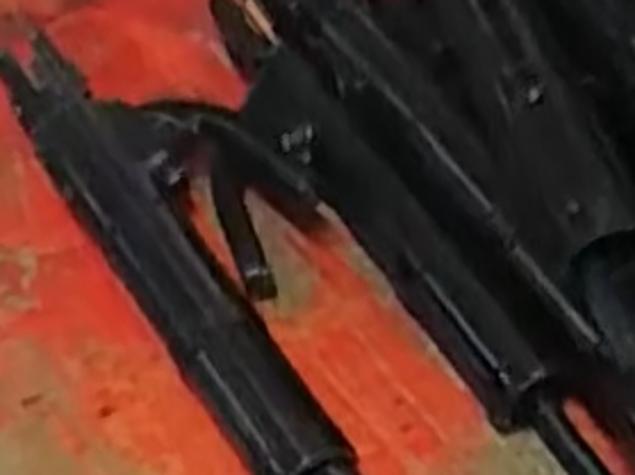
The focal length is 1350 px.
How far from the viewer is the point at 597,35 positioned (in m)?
0.392

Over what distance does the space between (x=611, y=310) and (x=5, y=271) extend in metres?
0.192

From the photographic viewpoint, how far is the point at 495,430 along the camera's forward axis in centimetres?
40.3

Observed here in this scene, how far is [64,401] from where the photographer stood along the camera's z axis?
40.5cm

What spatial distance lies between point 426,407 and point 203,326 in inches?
2.85

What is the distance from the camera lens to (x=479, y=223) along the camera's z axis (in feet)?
1.304

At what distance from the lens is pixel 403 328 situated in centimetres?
42.3

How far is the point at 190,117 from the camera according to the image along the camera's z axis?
444mm

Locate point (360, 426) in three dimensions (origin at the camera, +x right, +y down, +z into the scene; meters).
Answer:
(0.013, 0.057, 0.403)

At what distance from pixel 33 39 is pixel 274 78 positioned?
3.27 inches

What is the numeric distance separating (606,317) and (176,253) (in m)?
0.130

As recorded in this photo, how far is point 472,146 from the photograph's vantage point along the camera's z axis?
1.309 feet

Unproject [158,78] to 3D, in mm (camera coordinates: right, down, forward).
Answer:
(-58, -58, 498)

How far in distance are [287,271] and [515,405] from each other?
0.089 m

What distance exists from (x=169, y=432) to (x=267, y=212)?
8.7cm

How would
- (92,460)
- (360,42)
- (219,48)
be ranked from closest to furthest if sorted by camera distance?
(92,460) < (360,42) < (219,48)

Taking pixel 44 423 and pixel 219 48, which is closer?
pixel 44 423

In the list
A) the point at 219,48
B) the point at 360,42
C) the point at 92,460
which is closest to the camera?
the point at 92,460

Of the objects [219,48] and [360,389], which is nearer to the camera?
[360,389]

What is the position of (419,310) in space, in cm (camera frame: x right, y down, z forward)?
(3.2, 2.3, 41.7)

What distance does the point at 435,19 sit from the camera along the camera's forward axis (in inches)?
16.57

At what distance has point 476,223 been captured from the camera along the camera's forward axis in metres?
0.398
